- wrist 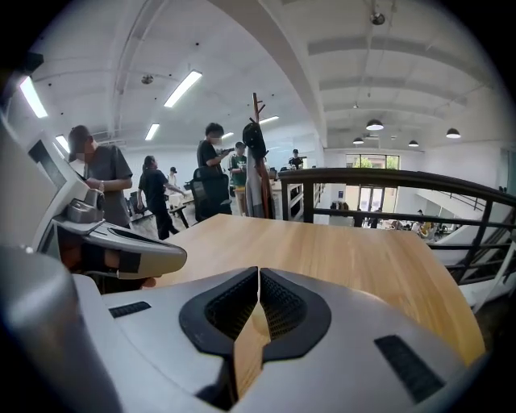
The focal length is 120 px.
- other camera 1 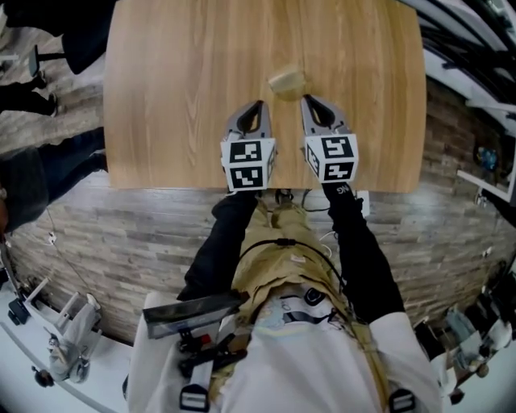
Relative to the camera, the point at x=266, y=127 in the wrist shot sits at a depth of 4.8 meters.
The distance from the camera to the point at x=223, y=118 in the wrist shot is 4.2 meters.
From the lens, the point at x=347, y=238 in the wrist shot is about 0.4 meters away.
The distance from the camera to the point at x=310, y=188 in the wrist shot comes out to 0.6 meters.
